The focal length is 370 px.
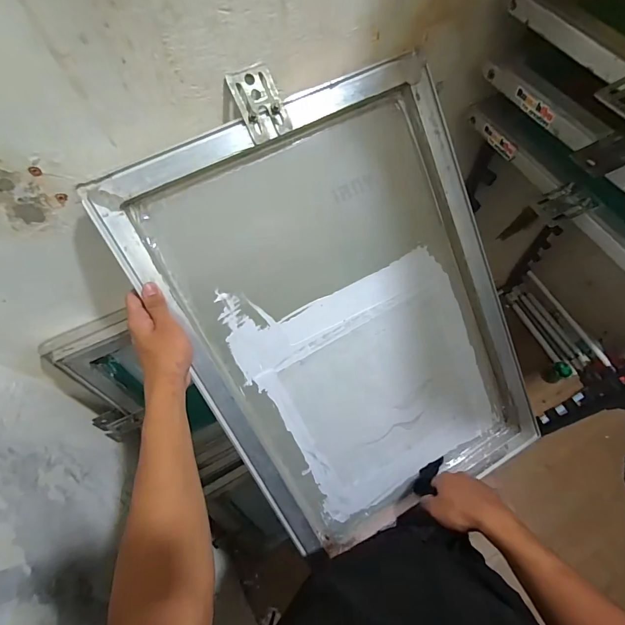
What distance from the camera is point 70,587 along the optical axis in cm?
52.4

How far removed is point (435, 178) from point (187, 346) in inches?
16.32

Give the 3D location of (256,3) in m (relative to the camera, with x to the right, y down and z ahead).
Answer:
(-0.058, -0.324, 0.398)

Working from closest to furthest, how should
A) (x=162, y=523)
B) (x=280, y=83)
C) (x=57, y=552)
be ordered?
(x=162, y=523)
(x=280, y=83)
(x=57, y=552)

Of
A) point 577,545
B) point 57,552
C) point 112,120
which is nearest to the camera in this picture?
point 112,120

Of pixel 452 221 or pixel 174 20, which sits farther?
pixel 452 221

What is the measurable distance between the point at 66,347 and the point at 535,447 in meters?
1.505

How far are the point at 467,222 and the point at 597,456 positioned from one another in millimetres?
1281

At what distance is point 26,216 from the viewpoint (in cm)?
46.6

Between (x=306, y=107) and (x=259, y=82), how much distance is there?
0.061 m

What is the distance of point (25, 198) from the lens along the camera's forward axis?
1.464ft

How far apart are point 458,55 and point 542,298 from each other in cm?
121.7

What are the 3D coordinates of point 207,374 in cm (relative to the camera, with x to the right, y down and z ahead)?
(-13.5, 8.2, 48.3)

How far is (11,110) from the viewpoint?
383 mm

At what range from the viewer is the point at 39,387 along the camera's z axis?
0.695 metres

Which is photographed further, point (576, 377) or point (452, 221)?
point (576, 377)

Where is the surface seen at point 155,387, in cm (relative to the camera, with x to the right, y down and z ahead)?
(-17.2, 8.3, 41.1)

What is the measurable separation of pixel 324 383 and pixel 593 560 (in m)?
1.319

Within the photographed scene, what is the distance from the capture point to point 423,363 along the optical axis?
59.1 cm

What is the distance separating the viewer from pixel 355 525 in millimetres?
609

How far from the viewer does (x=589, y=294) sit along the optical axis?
1311 mm

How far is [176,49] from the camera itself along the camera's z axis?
40.2cm

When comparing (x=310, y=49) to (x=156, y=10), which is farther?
(x=310, y=49)
